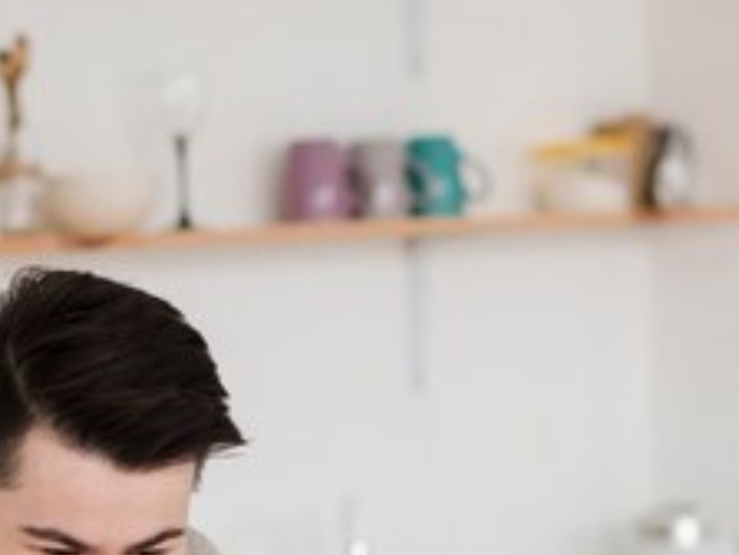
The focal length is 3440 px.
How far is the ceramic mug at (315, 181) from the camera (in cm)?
388.5
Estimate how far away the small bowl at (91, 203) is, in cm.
362.1
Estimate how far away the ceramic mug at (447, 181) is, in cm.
397.9
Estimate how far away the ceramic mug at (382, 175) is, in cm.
392.6
